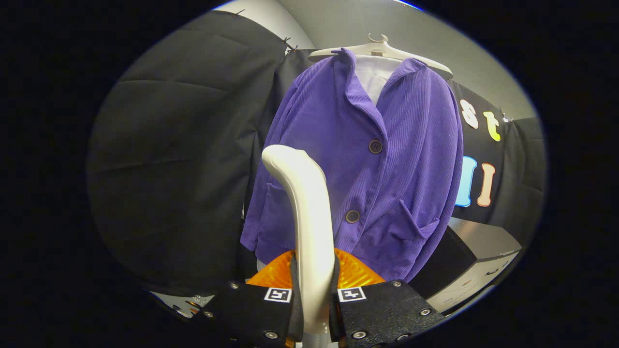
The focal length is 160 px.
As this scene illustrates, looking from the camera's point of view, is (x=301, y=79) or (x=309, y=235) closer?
(x=309, y=235)

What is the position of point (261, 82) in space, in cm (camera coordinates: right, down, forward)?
(-29.0, -61.2, 67.6)

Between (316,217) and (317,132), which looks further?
(317,132)

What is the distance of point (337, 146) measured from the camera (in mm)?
247

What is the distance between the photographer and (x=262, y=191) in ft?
1.048

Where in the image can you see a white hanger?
(381,50)

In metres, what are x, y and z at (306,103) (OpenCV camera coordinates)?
(-0.015, -0.169, 0.270)

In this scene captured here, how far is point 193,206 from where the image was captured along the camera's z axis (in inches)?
20.73

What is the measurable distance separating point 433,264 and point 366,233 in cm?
33.7

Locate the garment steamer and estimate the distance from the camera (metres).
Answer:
[307, 218], 0.115 metres

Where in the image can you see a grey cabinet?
[476,256]

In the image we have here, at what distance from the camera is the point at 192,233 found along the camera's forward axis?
1.711 feet

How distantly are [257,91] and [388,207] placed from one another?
2.786 feet

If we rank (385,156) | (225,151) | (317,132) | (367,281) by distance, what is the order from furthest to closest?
(225,151) → (317,132) → (385,156) → (367,281)

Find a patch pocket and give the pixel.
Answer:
(411,232)

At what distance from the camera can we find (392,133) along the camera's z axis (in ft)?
0.695

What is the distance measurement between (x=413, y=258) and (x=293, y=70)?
113.6 cm

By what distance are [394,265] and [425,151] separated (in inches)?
8.78

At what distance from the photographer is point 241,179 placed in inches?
26.95

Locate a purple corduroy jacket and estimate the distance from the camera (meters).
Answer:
(406, 159), 0.203 meters

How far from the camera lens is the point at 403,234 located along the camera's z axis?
7.76 inches

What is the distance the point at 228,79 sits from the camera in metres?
0.508
